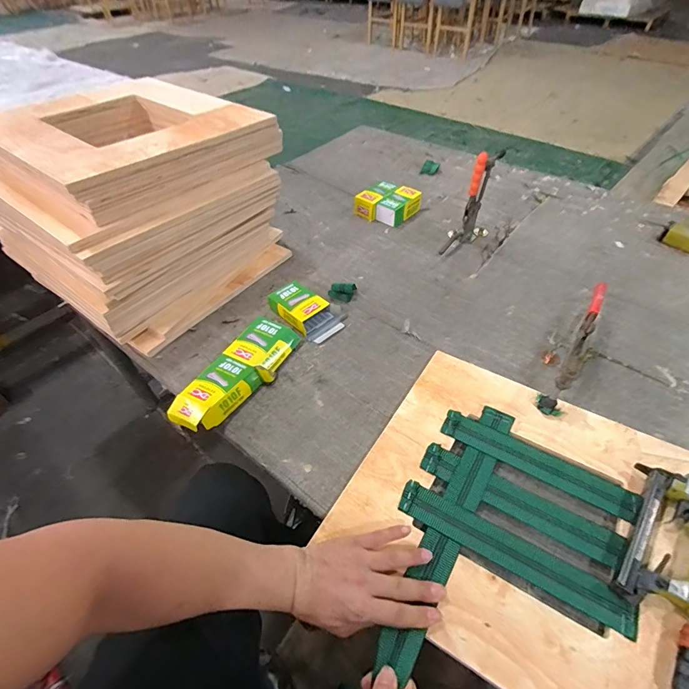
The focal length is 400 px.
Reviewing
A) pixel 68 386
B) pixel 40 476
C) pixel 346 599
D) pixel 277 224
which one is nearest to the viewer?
pixel 346 599

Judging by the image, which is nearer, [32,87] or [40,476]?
[40,476]

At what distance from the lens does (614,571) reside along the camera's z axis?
478mm

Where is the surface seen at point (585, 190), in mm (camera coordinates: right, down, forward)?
(692, -443, 1137)

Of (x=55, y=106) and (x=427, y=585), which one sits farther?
(x=55, y=106)

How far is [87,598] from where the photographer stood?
0.952 ft

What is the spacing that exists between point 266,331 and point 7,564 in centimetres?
52.6

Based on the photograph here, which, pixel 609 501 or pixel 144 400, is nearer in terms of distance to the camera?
pixel 609 501

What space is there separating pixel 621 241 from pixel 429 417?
0.73 meters

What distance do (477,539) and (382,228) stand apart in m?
0.76

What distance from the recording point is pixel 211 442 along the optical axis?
120.1 cm

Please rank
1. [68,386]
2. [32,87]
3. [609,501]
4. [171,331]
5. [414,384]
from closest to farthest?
[609,501]
[414,384]
[171,331]
[68,386]
[32,87]

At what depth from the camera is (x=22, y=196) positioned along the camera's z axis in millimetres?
715

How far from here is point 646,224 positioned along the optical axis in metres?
1.00

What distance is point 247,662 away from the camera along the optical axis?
1.516 feet

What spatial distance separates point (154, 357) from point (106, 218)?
0.846 ft

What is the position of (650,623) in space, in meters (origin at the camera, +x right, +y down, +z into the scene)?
(0.343, 0.312, 0.443)

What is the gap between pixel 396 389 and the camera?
2.251ft

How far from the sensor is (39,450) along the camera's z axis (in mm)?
1232

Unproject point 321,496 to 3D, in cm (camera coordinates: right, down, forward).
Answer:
(-3.3, 21.6, 56.4)

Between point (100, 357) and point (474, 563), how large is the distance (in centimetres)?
141.0

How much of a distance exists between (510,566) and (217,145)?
0.80 metres

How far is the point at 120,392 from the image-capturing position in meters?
1.33
